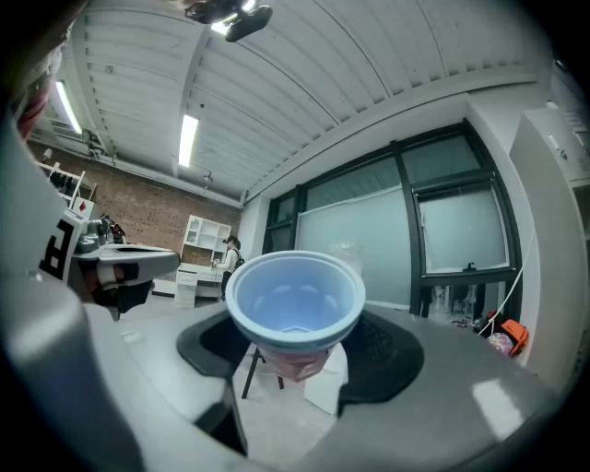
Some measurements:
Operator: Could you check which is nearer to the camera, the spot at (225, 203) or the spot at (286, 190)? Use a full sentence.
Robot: Weighing the spot at (225, 203) against the spot at (286, 190) for camera distance, the nearer is the spot at (286, 190).
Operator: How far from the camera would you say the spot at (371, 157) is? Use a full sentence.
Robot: The z-distance from the camera to the spot at (371, 157) is 5.0 ft.
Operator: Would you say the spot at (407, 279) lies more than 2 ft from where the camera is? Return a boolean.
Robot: True
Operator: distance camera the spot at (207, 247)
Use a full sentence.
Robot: In this image, the depth of the spot at (207, 247) is roughly 9.4 ft.
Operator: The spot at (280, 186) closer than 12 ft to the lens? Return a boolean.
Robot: True
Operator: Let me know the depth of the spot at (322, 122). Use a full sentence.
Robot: The distance between the lens and the spot at (322, 122) is 4.9 ft.
